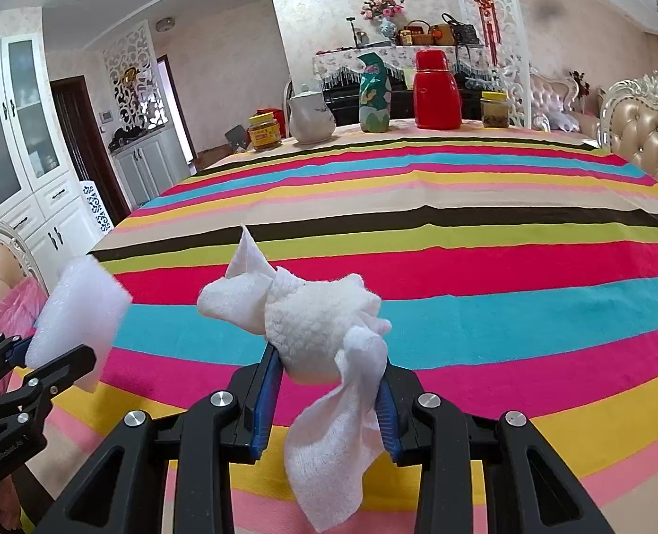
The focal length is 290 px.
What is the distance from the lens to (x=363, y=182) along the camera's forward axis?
16.92 inches

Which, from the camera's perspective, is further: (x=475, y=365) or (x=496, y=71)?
(x=496, y=71)

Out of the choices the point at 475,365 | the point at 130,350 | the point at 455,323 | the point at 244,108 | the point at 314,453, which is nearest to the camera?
the point at 314,453

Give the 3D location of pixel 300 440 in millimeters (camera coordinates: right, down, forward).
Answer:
(-10, 64, 93)

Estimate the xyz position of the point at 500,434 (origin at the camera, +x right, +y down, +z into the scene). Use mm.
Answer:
(46, 44, 58)

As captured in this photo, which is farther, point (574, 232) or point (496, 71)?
point (496, 71)

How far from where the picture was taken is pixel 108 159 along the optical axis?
2521 millimetres

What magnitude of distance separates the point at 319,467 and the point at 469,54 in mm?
2865

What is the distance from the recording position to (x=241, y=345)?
21.1 cm

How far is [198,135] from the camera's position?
12.167 ft

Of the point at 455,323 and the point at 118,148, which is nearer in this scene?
the point at 455,323

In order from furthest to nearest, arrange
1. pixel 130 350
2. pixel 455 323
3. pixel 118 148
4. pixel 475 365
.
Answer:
pixel 118 148, pixel 130 350, pixel 455 323, pixel 475 365

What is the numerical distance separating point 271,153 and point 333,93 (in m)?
1.766

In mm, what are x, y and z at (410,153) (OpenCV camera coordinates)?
(160, -223, 527)

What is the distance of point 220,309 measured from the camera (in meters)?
0.119

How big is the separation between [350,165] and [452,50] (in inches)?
92.54

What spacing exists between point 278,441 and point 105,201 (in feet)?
12.082

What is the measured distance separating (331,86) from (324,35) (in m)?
0.639

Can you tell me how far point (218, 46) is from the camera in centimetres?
291.4

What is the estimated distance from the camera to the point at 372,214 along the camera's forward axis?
34.2 cm

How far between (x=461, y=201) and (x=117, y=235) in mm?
632

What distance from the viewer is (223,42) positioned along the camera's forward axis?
9.454ft

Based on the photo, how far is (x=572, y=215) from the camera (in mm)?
270
